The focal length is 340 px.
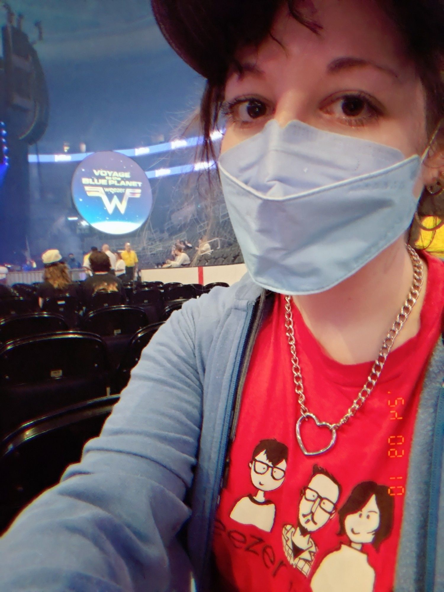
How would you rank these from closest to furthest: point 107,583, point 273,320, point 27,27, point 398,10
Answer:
point 107,583 < point 398,10 < point 273,320 < point 27,27

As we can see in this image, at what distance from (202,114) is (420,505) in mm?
939

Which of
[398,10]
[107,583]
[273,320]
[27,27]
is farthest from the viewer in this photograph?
[27,27]

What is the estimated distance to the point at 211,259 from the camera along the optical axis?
9.23m

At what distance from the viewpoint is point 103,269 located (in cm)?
465

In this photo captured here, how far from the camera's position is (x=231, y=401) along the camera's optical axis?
0.69 metres

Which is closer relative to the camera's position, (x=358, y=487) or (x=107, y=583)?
(x=107, y=583)

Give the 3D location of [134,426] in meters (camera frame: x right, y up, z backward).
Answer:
(-0.16, -0.24, -0.63)

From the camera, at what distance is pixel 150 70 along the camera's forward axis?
1324cm

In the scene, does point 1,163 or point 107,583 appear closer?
point 107,583

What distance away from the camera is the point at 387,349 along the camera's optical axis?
62 centimetres

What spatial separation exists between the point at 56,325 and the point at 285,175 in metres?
2.53

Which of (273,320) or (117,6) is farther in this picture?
(117,6)

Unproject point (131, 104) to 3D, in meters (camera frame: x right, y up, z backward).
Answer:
(-3.61, 7.66, -13.62)

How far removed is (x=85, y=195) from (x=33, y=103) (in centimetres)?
555

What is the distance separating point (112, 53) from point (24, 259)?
8.75 metres

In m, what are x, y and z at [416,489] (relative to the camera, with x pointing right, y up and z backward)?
(0.29, -0.29, -0.52)

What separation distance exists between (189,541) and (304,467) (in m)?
0.29

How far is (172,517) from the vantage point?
62 cm

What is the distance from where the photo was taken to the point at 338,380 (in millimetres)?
643

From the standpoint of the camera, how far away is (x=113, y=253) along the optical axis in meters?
11.0

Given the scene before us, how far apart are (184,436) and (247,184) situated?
51 centimetres

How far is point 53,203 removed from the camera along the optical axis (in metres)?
14.1
